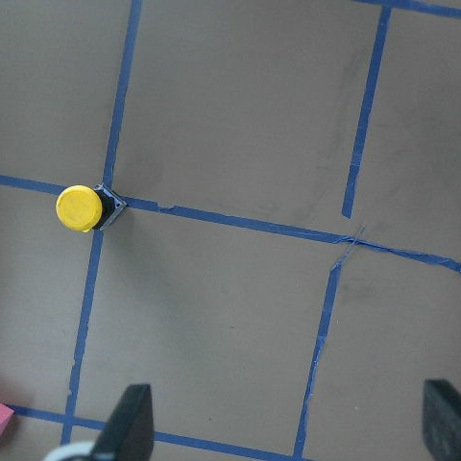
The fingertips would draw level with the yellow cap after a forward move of 21.9 cm.
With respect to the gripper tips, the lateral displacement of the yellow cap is 15.9 cm to the left.
